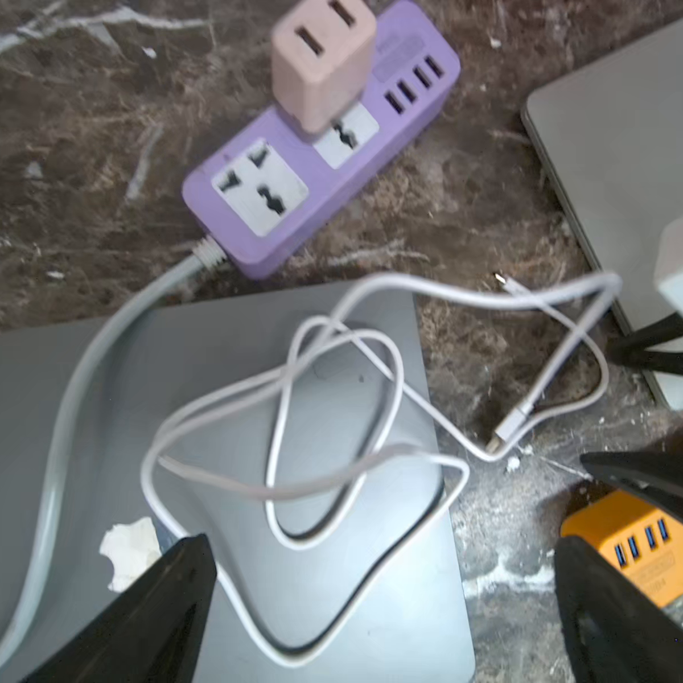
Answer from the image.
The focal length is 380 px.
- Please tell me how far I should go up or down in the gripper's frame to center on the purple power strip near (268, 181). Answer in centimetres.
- up 6.9 centimetres
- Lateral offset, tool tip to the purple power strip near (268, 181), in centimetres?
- left 5.3 centimetres
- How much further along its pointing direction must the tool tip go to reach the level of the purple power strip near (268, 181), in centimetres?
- around 13.5 centimetres
